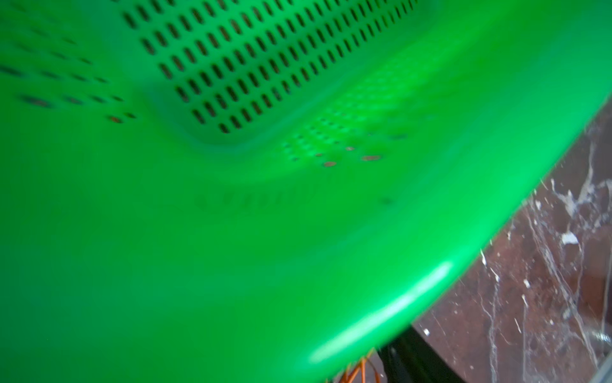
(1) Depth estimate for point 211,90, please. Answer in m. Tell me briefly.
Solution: From the lens, point 211,90 is about 0.107m away.
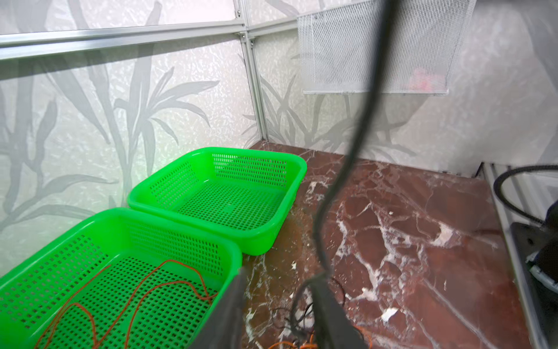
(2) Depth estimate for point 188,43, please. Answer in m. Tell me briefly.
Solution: From the lens, point 188,43 is about 0.557m away.
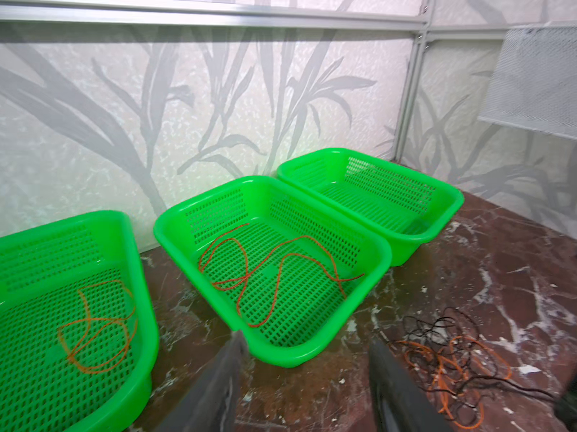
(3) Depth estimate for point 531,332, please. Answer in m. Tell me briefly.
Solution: From the lens, point 531,332 is about 0.354m away.
